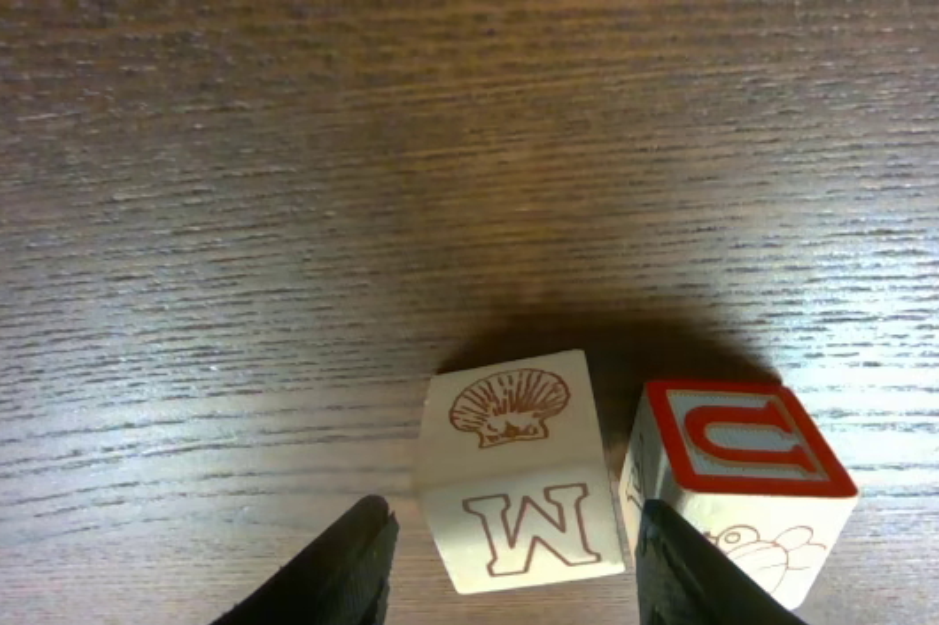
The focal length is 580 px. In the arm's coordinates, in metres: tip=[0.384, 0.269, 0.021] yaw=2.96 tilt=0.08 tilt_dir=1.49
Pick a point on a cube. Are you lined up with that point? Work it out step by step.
Cube: pixel (509, 475)
Spot straight below the gripper: (509, 527)
Offset right in the image ≈ 0.000 m
Offset up in the image ≈ 0.010 m
Image right, in the arm's axes = (cos(yaw), sin(yaw)) = (cos(2.96), sin(2.96)) = (-0.984, 0.181)
Image up, in the arm's axes = (-sin(yaw), cos(yaw)) = (-0.181, -0.984)
Move = offset right × image right + offset up × image up = 0.000 × (-0.984, 0.181) + 0.010 × (-0.181, -0.984) = (-0.002, -0.010) m
Target = tip + move = (0.384, 0.269) + (-0.002, -0.010) = (0.382, 0.259) m
Length of the move = √((-0.002)² + (-0.010)²) = 0.010 m
Lined up (within 0.02 m)? 0.010 < 0.02, so yes
